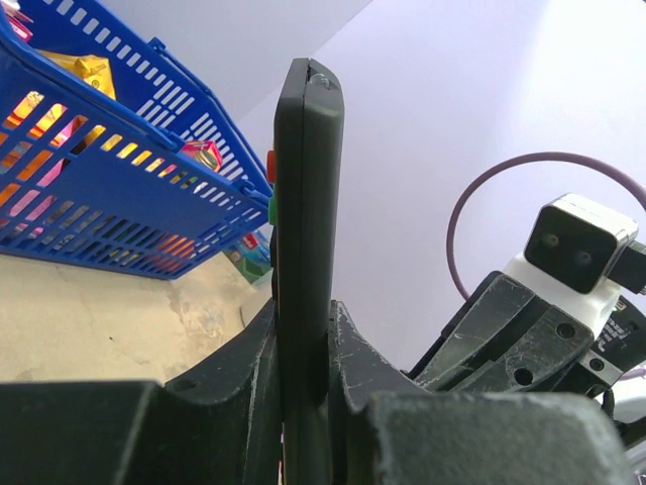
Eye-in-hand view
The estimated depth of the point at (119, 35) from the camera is 506 mm.
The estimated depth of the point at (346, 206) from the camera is 852 mm.
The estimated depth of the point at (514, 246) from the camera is 759 mm.
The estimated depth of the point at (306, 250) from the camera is 89 mm.
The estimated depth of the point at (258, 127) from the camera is 920 mm.
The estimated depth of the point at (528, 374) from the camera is 180 mm.
